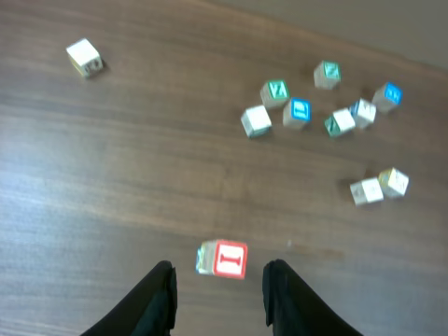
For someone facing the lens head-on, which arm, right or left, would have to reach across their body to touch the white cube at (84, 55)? left
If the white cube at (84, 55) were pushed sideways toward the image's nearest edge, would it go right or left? left
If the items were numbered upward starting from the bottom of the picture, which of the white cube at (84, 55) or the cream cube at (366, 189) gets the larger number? the white cube
